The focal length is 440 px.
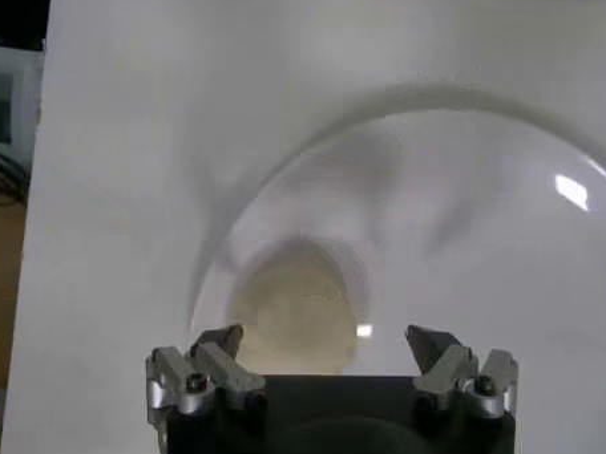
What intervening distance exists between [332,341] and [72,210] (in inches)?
7.49

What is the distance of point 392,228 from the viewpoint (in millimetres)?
282

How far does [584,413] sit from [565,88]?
221mm

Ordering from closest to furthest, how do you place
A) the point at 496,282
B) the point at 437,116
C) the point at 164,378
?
the point at 164,378 < the point at 437,116 < the point at 496,282

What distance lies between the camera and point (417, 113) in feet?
0.861

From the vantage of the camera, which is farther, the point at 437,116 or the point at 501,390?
the point at 437,116

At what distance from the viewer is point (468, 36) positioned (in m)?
0.290

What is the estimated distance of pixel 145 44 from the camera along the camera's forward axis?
11.31 inches

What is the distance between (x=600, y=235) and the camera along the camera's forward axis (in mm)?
280

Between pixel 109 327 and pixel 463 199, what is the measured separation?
0.812 feet

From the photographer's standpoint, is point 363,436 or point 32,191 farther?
point 32,191

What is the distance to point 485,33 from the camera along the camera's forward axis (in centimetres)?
29.0

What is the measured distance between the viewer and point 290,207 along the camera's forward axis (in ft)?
0.880

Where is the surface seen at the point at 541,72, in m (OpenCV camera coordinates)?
(0.161, -0.104, 0.292)

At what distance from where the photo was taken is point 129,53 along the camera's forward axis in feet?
0.942

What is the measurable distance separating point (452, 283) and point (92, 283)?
239 mm

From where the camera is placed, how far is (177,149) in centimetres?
28.9

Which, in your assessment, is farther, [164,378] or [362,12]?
[362,12]

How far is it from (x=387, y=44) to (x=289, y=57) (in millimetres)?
66

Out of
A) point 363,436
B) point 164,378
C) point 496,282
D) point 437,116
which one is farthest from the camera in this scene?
point 496,282

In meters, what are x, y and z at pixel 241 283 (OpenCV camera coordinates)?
(-0.038, 0.035, 0.268)

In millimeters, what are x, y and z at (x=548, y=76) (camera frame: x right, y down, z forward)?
(166, -102, 292)

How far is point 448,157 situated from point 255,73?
5.37 inches
